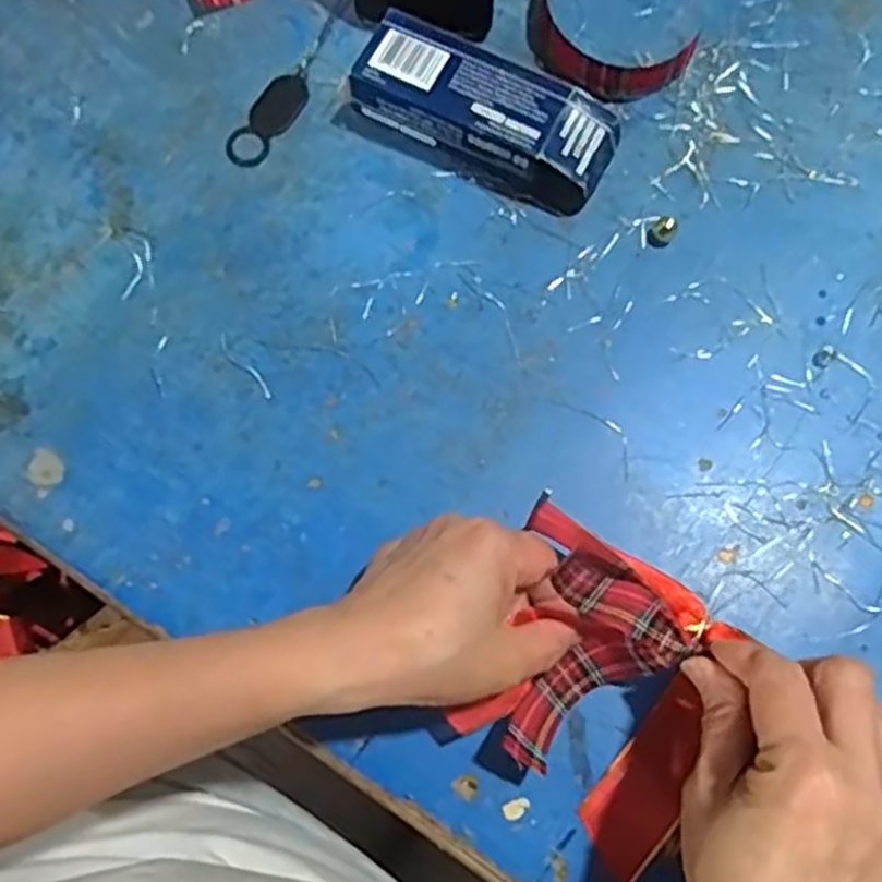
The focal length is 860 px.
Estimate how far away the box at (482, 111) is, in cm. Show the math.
Edge pixels: (360, 55), (605, 172)
True size ≈ 14.7 cm
Apparent size = √((605 - 360)² + (172 - 55)²) = 272 px
Depth = focal length · true size / apparent size = 860 · 14.7 / 272 = 46.5 cm
